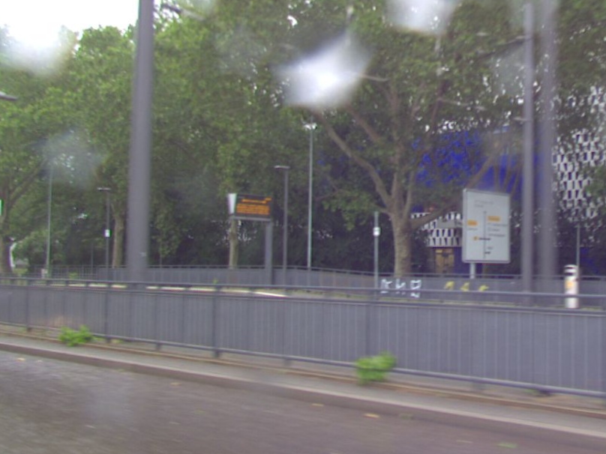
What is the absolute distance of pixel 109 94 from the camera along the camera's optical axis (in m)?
44.4

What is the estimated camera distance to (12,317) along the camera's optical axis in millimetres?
14876

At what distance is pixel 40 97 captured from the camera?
60433mm

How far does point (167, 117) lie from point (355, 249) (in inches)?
661

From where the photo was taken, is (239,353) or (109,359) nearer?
(239,353)

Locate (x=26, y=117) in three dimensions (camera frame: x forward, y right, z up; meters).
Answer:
(56.68, -18.38, 7.23)

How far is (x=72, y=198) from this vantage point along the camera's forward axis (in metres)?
74.3

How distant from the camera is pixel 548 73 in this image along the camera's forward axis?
21.8 feet

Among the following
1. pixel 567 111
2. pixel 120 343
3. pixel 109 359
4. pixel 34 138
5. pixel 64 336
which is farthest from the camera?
pixel 34 138

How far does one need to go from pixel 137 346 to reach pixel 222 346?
84.7 inches

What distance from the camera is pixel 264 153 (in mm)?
39262

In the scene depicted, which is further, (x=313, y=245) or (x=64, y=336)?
(x=313, y=245)

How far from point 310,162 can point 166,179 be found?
12356 millimetres

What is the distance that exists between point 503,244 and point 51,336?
24.2 metres

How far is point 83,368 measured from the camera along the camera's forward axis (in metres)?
10.9

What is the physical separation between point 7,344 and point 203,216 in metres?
49.8

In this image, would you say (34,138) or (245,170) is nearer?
(245,170)

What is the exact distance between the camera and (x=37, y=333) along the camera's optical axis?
46.1 ft

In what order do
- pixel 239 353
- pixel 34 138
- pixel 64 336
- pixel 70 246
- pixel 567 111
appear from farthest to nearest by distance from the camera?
pixel 70 246
pixel 34 138
pixel 567 111
pixel 64 336
pixel 239 353

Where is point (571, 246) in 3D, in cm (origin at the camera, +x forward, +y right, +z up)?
(4403, 1645, -114)

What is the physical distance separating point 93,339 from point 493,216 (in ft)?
78.7

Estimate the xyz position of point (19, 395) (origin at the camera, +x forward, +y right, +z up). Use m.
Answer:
(14.65, -4.91, -2.95)

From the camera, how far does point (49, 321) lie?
545 inches
